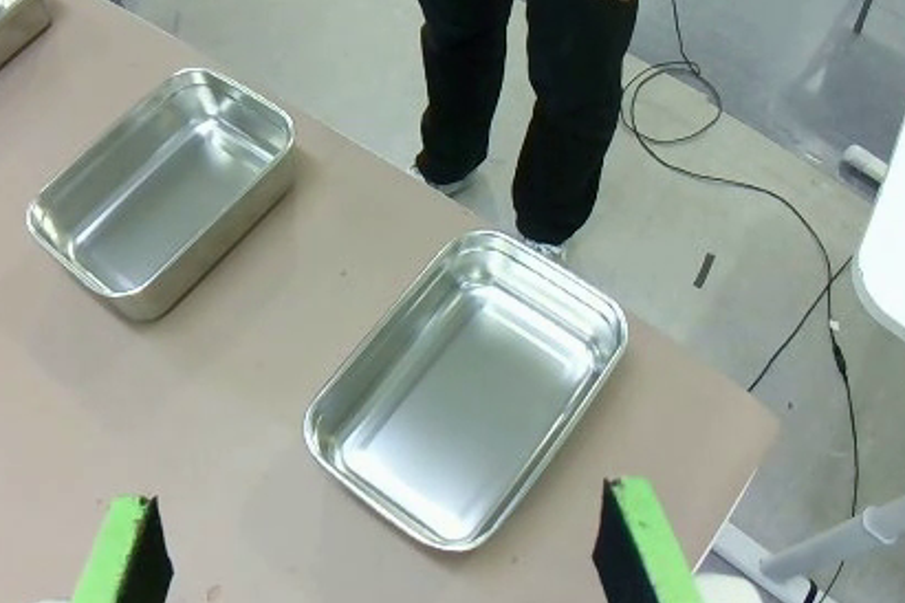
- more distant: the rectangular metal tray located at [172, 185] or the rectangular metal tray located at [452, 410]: the rectangular metal tray located at [172, 185]
